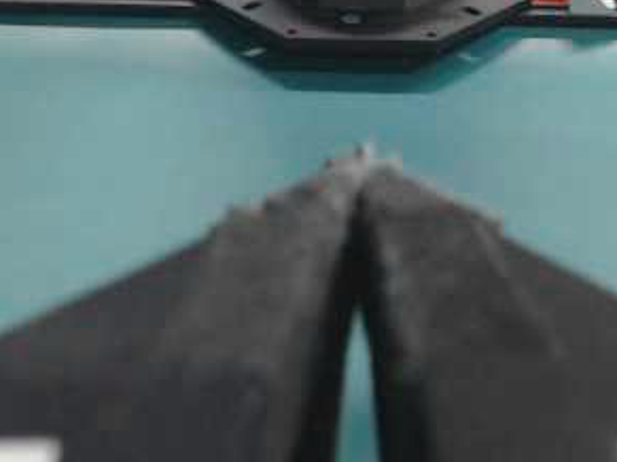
How much distance separates the camera from the point at (x=174, y=138)? (in centimetres) Just the number. Answer: 64.7
How far is the point at (x=562, y=170) from me, looking through this camera? (in centimetres) Just the number. Answer: 62.0
Could you work out the distance between the point at (x=395, y=7) and the point at (x=478, y=176)? (in centimetres) Just the number. Answer: 11.6
Tell me the distance from the viewpoint to the point at (x=104, y=77). (in centimetres) Just the number. Answer: 70.3
Please tell me the depth of the point at (x=478, y=176) as seen from the camera. (in centimetres) Just the number. Answer: 61.7
Depth estimate for the point at (x=395, y=7), please. (in centimetres) Just the number. Answer: 68.2
